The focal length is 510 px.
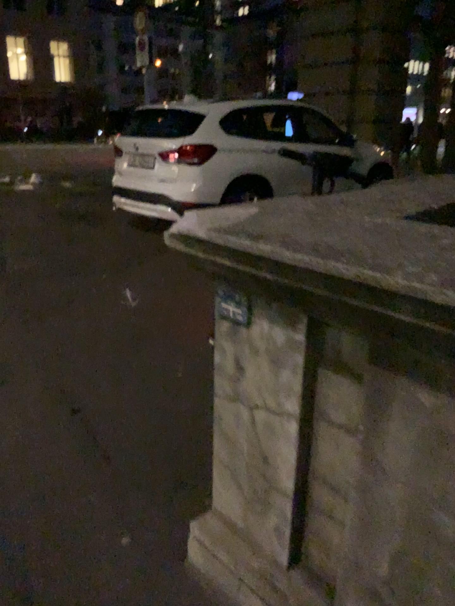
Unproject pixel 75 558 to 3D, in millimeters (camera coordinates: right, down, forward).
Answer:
(-468, 815, 1577)

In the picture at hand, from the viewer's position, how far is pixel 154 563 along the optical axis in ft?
5.13

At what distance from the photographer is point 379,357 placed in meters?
0.94

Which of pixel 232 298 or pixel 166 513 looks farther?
pixel 166 513

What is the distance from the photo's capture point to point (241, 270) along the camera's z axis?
3.52ft

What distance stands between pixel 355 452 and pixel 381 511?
0.41 feet

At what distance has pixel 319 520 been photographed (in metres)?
1.22

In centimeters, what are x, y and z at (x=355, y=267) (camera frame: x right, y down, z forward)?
(21, -5, 82)

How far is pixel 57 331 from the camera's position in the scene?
3.32 meters

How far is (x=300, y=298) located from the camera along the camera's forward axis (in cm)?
101

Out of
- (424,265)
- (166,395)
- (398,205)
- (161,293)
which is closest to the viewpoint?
(424,265)

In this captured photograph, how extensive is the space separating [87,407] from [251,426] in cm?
138

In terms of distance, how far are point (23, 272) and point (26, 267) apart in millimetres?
146

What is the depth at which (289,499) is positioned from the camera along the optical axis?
1225 mm

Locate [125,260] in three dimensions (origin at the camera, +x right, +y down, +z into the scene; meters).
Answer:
(-0.98, -0.35, 4.95)

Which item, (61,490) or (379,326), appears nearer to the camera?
(379,326)

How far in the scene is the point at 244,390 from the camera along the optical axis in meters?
1.26

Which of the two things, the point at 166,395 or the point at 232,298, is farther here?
the point at 166,395

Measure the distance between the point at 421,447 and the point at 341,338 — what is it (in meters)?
0.26

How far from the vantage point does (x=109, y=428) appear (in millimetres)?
2250

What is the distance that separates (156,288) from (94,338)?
1053mm

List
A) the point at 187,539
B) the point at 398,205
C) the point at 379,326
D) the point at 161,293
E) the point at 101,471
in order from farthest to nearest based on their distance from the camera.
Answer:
1. the point at 161,293
2. the point at 101,471
3. the point at 187,539
4. the point at 398,205
5. the point at 379,326

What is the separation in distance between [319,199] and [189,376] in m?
1.64
